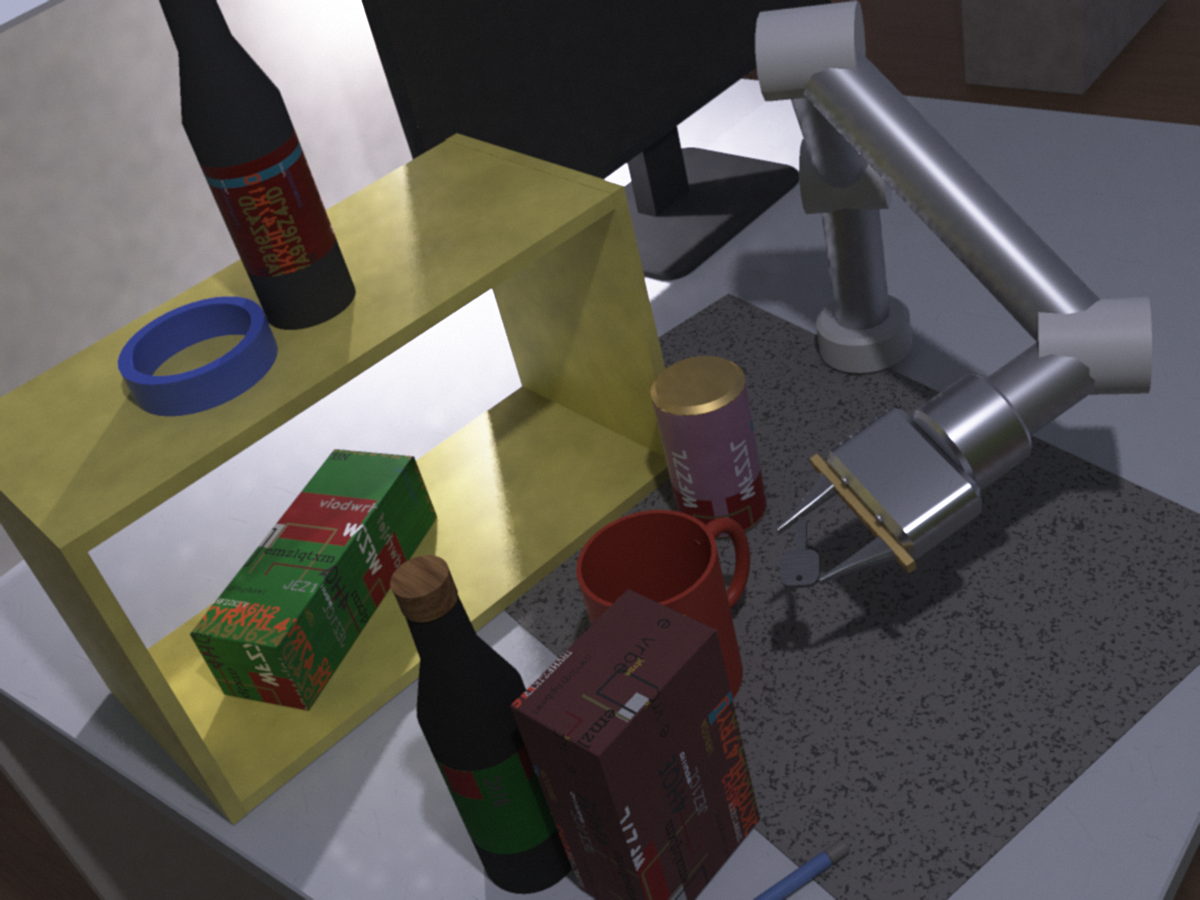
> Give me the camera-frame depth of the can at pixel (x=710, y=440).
The distance from the camera to the can at pixel (x=710, y=440) is 92.2 cm.
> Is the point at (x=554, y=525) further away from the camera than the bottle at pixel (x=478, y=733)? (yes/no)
Yes.
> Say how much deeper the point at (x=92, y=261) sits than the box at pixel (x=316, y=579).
Along the viewing axis, the point at (x=92, y=261) lies beyond the box at pixel (x=316, y=579) by 20.6 cm.
